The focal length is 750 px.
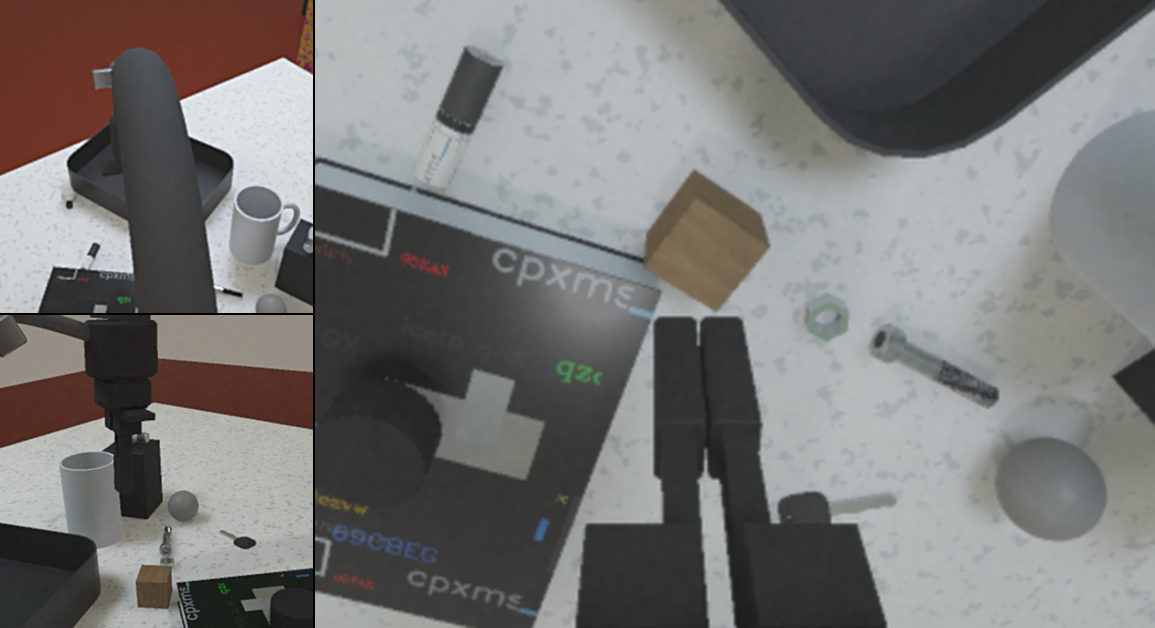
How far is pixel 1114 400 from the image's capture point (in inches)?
13.68

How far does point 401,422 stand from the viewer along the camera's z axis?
27.4cm

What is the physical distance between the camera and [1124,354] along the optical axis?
33.6 cm

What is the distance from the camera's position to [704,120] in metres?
0.272

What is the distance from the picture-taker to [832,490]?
36.2 centimetres

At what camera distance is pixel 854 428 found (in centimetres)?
34.6

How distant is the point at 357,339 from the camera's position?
27.8cm

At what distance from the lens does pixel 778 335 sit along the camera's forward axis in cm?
31.9

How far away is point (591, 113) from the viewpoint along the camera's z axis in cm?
26.7
